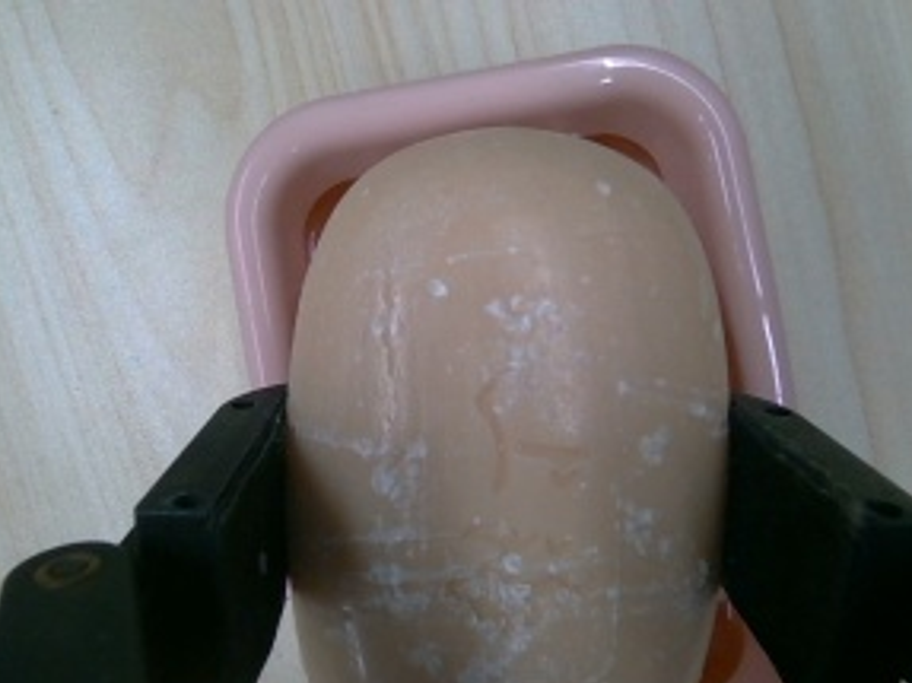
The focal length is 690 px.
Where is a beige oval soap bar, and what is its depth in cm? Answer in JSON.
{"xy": [510, 405], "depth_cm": 7.4}
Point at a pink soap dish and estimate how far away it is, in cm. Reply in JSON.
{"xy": [627, 93], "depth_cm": 11.1}
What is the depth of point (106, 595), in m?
0.061
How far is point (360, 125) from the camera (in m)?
0.110
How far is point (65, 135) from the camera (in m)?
0.143
